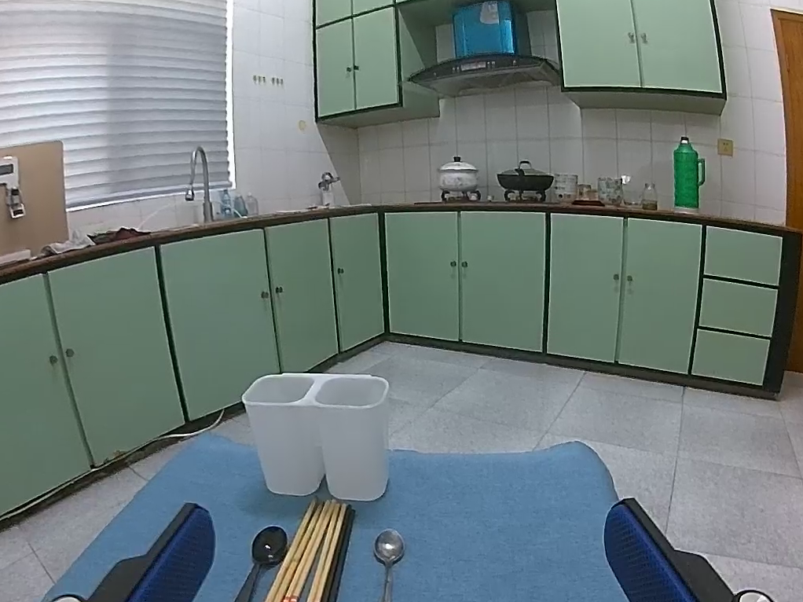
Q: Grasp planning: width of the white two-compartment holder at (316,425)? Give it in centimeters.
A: 14.2
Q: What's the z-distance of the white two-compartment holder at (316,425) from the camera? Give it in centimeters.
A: 48.2
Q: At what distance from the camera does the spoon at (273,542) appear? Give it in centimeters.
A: 43.1
